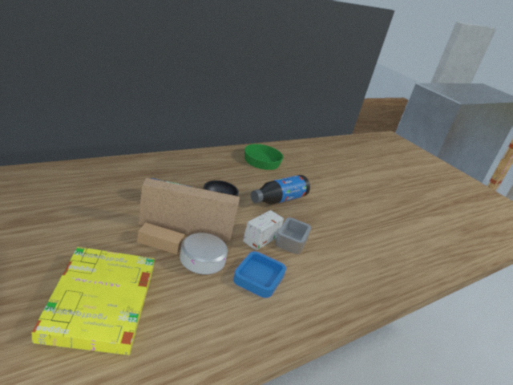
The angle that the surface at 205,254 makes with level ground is 0 degrees.
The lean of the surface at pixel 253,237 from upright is 0 degrees.
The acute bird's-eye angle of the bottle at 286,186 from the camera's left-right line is 39 degrees.
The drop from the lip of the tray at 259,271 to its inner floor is 12 millimetres.
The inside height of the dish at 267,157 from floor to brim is 24 millimetres.
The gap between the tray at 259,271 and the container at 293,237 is 67 millimetres.
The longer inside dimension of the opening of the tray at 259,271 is 75 millimetres.
